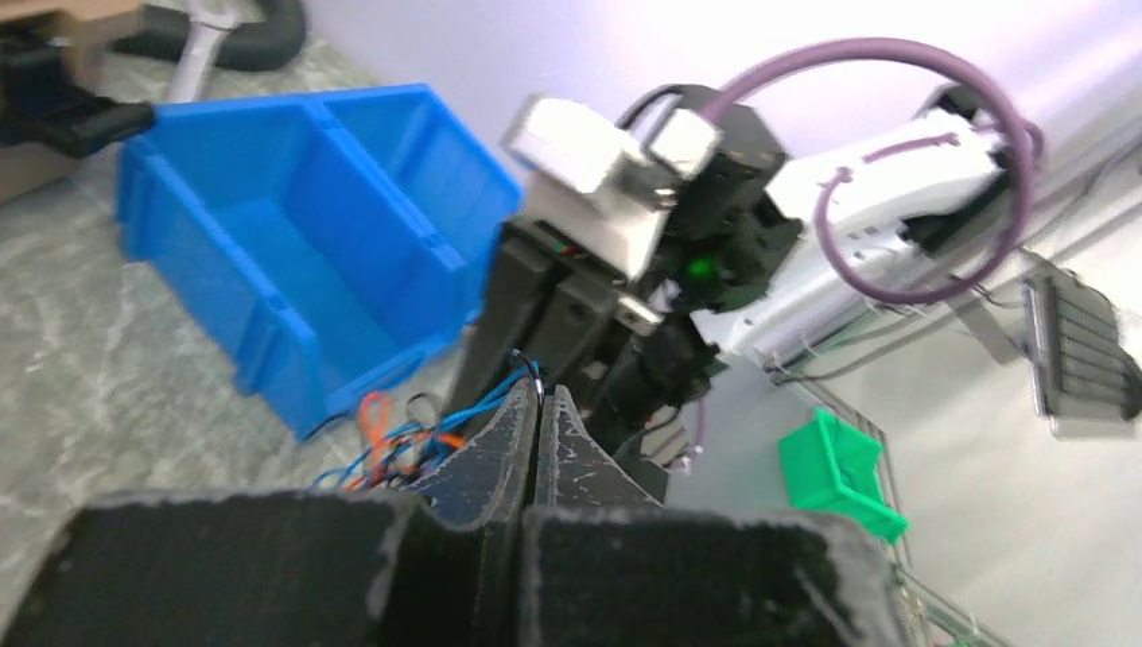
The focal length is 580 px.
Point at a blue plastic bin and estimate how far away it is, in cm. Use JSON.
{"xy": [315, 205], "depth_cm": 51.8}
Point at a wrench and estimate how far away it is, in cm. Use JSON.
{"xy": [187, 74], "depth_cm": 52.6}
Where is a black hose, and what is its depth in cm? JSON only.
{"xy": [259, 47], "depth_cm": 61.5}
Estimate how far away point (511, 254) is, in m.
0.236
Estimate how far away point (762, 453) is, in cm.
77.2
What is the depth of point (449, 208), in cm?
63.7
